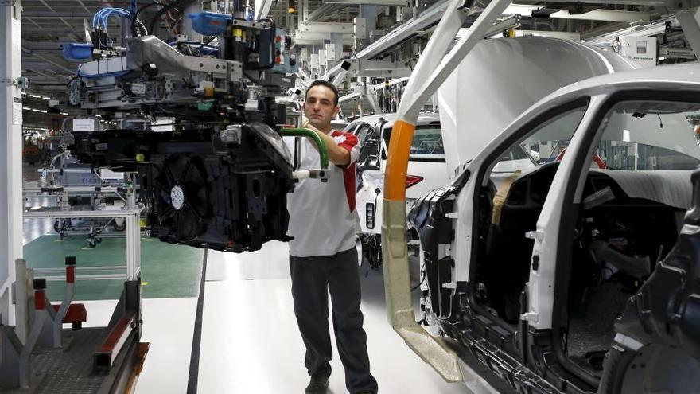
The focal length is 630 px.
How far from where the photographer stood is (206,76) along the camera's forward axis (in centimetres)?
246

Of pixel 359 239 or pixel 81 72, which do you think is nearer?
pixel 81 72

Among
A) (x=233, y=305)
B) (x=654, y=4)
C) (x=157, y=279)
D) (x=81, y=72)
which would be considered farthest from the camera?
(x=157, y=279)

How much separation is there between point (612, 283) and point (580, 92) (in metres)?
1.27

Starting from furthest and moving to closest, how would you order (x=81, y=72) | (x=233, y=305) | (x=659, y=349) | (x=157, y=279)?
(x=157, y=279)
(x=233, y=305)
(x=81, y=72)
(x=659, y=349)

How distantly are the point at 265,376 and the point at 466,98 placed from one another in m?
2.35

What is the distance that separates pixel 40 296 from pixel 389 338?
8.61ft

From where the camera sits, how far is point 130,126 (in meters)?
3.33

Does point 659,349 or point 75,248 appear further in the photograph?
point 75,248

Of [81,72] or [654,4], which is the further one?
[654,4]

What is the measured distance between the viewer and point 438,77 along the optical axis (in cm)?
371

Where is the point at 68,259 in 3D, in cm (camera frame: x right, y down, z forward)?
(-162, 36, 363)

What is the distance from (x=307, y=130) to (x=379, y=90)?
948cm

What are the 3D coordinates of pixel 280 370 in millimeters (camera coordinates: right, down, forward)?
(-465, 1159, 4234)

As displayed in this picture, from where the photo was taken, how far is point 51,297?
251 inches

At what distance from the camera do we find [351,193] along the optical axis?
362 cm

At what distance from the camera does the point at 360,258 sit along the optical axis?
689cm

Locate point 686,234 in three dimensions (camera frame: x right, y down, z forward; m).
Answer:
(0.86, 0.10, 1.62)

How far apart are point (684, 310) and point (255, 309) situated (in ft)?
14.8

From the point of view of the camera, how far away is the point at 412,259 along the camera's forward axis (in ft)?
25.8

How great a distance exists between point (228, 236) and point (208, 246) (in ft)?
0.48

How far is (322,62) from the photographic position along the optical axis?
428 inches

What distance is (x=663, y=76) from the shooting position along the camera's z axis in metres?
2.11
